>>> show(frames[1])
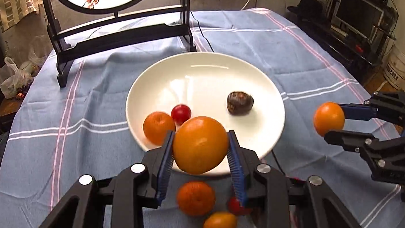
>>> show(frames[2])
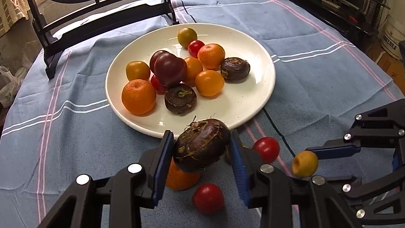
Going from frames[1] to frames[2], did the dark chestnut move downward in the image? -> no
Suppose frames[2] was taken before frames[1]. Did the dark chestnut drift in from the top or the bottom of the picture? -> the top
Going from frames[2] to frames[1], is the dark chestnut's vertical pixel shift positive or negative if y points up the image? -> negative
